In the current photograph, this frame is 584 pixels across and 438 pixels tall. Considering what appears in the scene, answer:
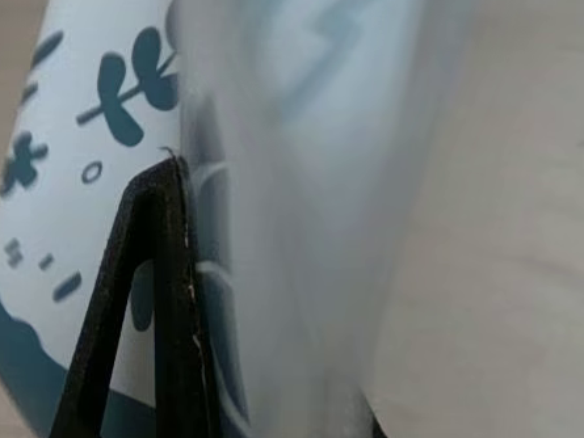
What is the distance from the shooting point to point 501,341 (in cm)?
20.7

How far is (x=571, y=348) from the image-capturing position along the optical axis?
20.6 cm

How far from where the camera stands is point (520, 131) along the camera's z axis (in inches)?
9.03

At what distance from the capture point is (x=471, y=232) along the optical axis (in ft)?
0.718

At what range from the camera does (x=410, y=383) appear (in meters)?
0.204

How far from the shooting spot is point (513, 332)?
8.17 inches

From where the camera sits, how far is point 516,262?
0.215 m

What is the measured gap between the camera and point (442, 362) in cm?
20.5
